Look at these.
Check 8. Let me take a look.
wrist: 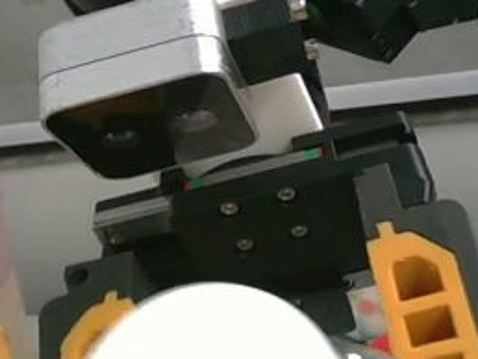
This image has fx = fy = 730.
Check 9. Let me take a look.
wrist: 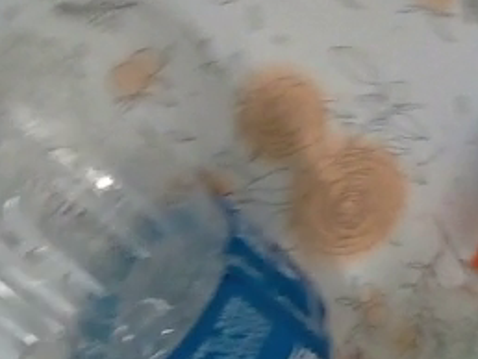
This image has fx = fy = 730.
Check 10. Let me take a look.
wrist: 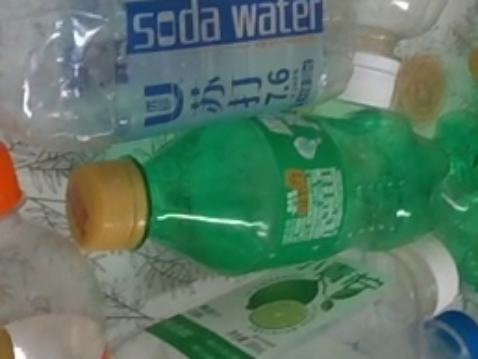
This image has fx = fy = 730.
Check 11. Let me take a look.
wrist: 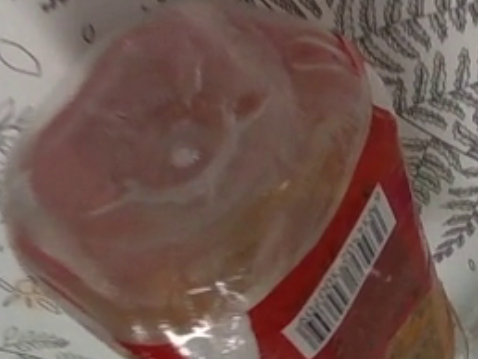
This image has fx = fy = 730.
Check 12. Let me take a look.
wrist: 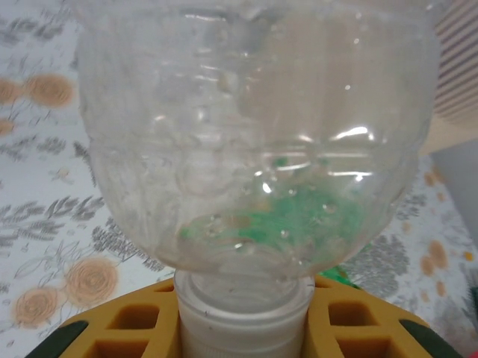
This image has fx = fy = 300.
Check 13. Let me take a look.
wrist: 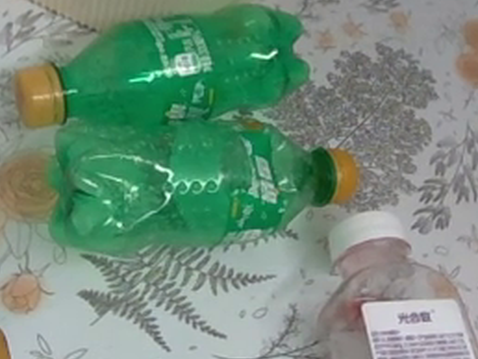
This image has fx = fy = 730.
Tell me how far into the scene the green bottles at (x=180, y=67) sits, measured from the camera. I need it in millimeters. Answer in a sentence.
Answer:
The distance from the camera to the green bottles at (x=180, y=67) is 366 mm.
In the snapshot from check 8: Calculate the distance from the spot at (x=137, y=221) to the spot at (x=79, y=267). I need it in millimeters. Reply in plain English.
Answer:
Straight-line distance, the spot at (x=137, y=221) to the spot at (x=79, y=267): 22 mm.
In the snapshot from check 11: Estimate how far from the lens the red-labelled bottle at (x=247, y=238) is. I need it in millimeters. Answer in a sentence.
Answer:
Measured from the camera, the red-labelled bottle at (x=247, y=238) is 97 mm away.
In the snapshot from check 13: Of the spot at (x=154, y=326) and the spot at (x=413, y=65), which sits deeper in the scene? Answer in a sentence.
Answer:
As for the spot at (x=154, y=326) and the spot at (x=413, y=65), the farther away is the spot at (x=413, y=65).
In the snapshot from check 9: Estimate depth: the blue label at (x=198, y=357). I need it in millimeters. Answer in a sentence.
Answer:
The blue label at (x=198, y=357) appears at a camera distance of 180 mm.
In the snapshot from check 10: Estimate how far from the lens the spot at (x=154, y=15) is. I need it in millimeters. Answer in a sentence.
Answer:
The camera sees the spot at (x=154, y=15) at a depth of 218 mm.
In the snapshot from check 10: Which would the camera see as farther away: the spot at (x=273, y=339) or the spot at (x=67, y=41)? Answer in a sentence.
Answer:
In terms of distance to the camera, between the spot at (x=273, y=339) and the spot at (x=67, y=41) the larger belongs to the spot at (x=273, y=339).
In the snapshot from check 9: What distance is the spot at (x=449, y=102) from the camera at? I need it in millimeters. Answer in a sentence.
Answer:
The depth at the spot at (x=449, y=102) is 257 mm.
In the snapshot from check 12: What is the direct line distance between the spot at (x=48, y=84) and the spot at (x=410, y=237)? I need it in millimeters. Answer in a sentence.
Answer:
Between the spot at (x=48, y=84) and the spot at (x=410, y=237), the distance is 532 mm.
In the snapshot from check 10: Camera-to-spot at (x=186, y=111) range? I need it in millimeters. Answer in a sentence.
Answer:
The range from the camera to the spot at (x=186, y=111) is 235 mm.
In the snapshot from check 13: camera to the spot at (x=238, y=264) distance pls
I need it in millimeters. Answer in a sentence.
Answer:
The picture puts the spot at (x=238, y=264) at a depth of 381 mm.
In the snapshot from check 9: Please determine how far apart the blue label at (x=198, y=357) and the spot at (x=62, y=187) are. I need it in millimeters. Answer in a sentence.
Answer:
The segment joining the blue label at (x=198, y=357) and the spot at (x=62, y=187) has a length of 72 mm.
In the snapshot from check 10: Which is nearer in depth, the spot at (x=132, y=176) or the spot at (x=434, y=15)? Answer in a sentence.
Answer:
Checking the spot at (x=132, y=176) against the spot at (x=434, y=15), the one with less depth is the spot at (x=132, y=176).
